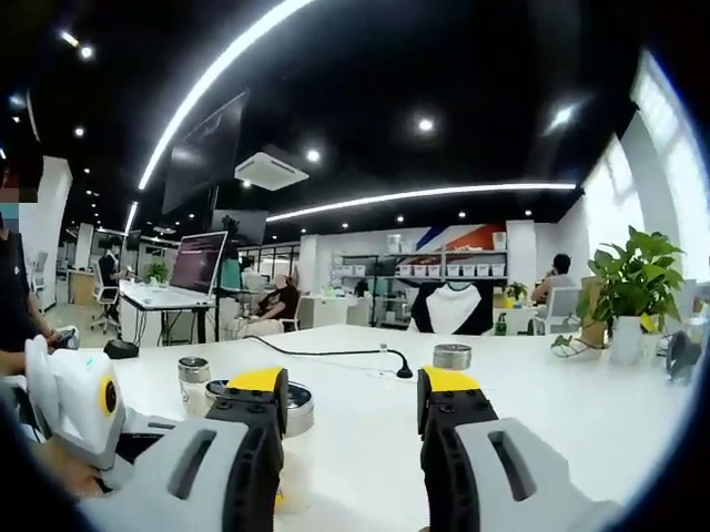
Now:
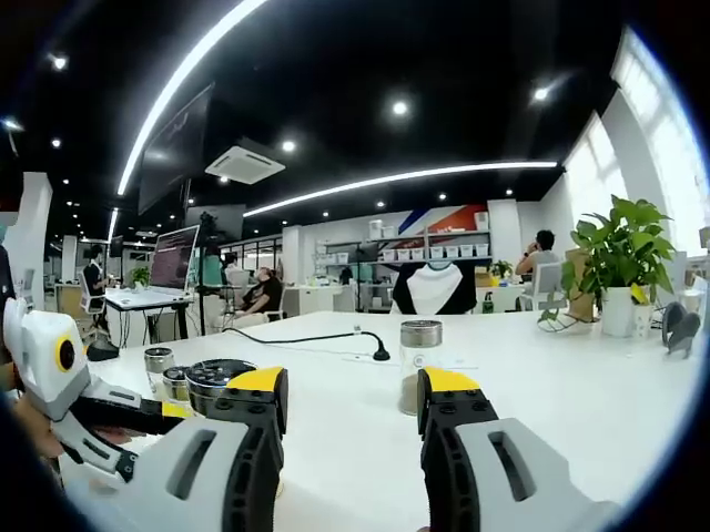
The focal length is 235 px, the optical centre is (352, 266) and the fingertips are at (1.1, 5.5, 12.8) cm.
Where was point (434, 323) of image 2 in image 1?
[464, 347]
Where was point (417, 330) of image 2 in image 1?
[449, 354]
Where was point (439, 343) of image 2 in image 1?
[468, 366]
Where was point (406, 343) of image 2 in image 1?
[437, 365]
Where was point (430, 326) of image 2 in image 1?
[461, 351]
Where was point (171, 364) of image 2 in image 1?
[207, 375]
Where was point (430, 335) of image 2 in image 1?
[461, 359]
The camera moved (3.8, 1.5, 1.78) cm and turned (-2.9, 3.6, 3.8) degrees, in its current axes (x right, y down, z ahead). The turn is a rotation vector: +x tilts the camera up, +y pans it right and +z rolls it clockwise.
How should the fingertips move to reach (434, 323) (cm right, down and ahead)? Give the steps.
Match in image 1: (464, 347)
Lens distortion: too large to triangulate
Depth by eye ≈ 27.7 cm
Right of the camera ≈ 10.3 cm
Down from the camera ≈ 7.1 cm
From the fingertips = (right, down, depth) - fingertips = (10.3, 7.1, 27.7) - (1.1, 5.5, 12.8) = (9.2, 1.6, 14.9) cm
Is that point where the fingertips would close? no
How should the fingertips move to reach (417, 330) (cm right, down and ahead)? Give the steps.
Match in image 1: (449, 354)
Lens distortion: too large to triangulate
Depth by eye ≈ 25.9 cm
Right of the camera ≈ 7.6 cm
Down from the camera ≈ 7.5 cm
From the fingertips = (right, down, depth) - fingertips = (7.6, 7.5, 25.9) - (1.1, 5.5, 12.8) = (6.5, 2.0, 13.1) cm
Is that point where the fingertips would close? no
